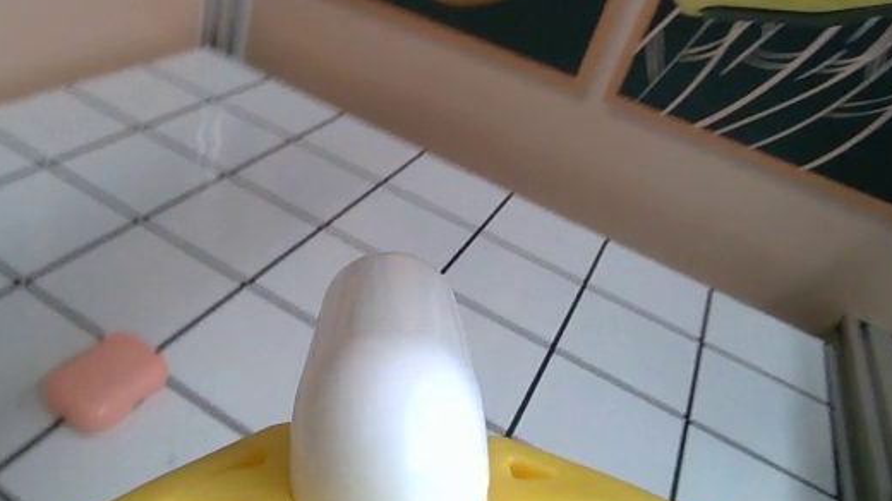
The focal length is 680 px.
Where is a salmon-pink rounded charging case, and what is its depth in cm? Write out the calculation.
Pixel: (120, 373)
Edges: (60, 415), (151, 347)
Apparent size = √((151 − 60)² + (415 − 347)²) = 114 px
Actual size ≈ 5.7 cm
Depth = focal length × actual size ÷ apparent size = 680 × 5.7 ÷ 114 = 34.0 cm
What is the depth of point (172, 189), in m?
0.544
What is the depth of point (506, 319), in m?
0.506
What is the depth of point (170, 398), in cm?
37.8
